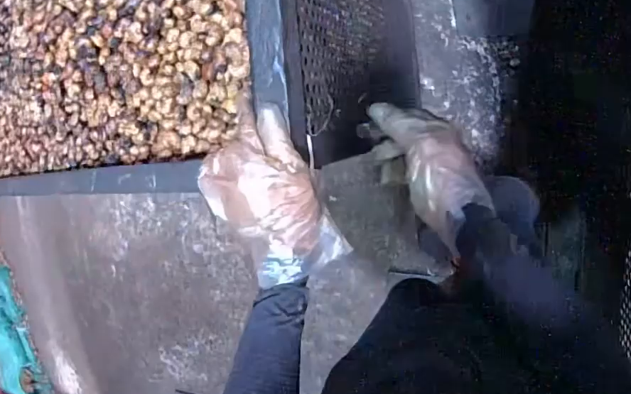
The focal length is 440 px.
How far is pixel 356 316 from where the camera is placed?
1.52 metres

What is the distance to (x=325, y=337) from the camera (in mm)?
1573

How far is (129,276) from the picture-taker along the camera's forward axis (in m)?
1.99

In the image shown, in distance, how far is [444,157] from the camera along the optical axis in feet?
1.48

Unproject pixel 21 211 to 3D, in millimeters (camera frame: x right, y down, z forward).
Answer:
(-1940, 73, 2404)

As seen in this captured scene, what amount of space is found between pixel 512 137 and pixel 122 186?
1054 millimetres

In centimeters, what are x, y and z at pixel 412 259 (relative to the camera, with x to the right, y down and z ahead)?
(32.5, 20.9, 143.3)

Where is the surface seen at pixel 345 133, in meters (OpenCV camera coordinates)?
(0.039, -0.082, 0.560)

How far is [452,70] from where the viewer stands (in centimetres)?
120.8

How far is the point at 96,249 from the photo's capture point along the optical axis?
2.08 meters

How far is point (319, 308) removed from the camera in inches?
60.88

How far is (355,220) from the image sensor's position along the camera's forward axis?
1.43 metres

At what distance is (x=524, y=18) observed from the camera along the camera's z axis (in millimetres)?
1095
